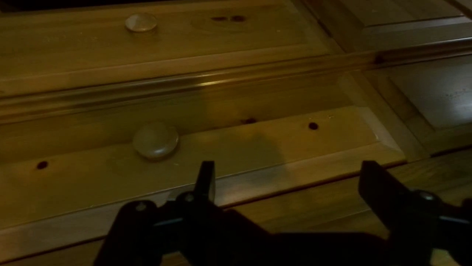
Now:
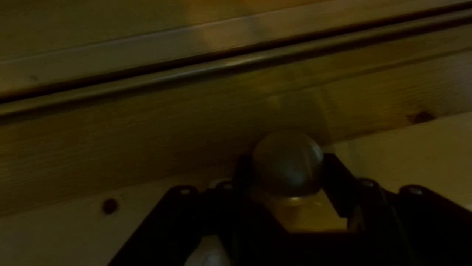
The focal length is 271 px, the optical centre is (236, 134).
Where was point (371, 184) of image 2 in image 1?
on the gripper
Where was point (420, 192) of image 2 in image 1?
on the gripper
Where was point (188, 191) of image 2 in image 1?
on the gripper
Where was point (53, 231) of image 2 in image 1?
out of view
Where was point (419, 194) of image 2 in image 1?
on the gripper
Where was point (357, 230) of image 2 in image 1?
on the gripper
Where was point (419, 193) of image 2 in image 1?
on the gripper
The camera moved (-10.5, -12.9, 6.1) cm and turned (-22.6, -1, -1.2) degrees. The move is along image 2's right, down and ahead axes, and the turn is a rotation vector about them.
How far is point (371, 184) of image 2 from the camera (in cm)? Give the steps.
Match in image 1: it moves with the camera, so can't triangulate
Estimated depth ≈ 12.3 cm
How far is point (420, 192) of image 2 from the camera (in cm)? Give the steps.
Match in image 1: it moves with the camera, so can't triangulate
Estimated depth ≈ 11.5 cm
